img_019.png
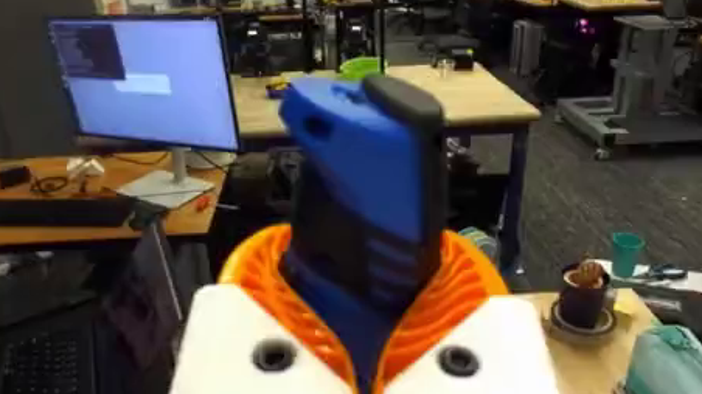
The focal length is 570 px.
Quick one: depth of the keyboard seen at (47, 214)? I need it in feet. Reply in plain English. That's 5 feet.
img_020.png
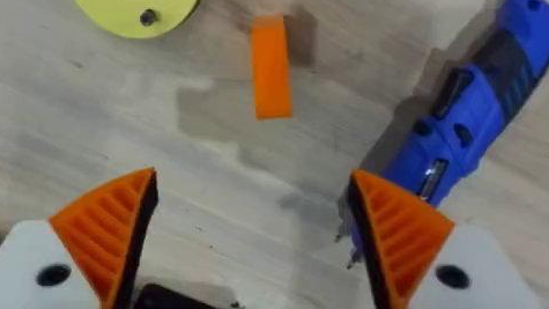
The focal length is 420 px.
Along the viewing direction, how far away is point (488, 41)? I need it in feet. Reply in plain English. The depth is 1 foot.
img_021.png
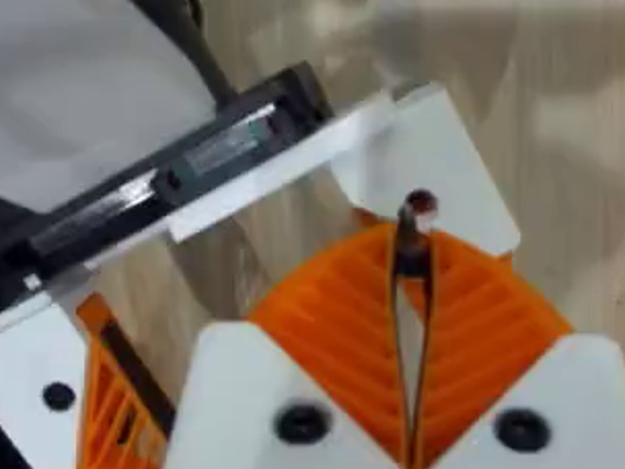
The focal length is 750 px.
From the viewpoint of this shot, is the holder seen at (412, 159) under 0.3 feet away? no
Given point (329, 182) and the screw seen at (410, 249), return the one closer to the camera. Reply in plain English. I'd say the screw seen at (410, 249).
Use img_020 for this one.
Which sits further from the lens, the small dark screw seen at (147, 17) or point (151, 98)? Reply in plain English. Looks like point (151, 98).
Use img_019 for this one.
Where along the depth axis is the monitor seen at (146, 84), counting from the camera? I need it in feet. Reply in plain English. Around 5 feet.
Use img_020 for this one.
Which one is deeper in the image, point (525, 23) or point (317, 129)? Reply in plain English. Probably point (317, 129).
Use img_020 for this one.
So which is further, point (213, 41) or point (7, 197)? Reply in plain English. Point (7, 197) is farther.
